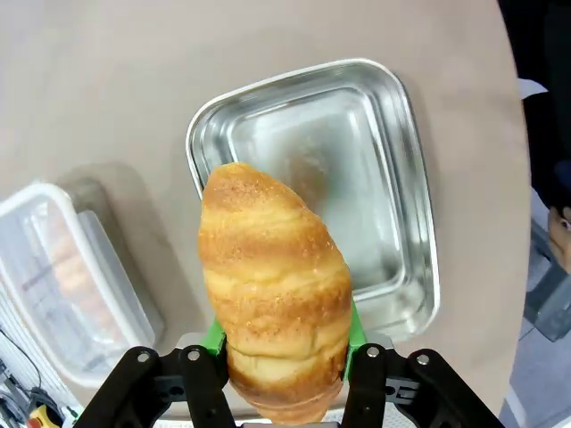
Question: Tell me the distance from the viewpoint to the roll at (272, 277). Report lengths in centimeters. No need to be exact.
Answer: 10 centimeters

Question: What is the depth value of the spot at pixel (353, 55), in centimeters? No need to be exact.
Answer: 20 centimeters

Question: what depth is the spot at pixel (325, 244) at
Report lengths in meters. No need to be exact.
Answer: 0.11 meters

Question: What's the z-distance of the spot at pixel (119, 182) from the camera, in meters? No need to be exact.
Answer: 0.24 meters

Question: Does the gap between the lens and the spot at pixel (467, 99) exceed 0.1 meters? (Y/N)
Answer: Y

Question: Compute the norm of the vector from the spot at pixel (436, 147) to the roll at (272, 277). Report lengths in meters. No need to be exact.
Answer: 0.18 meters

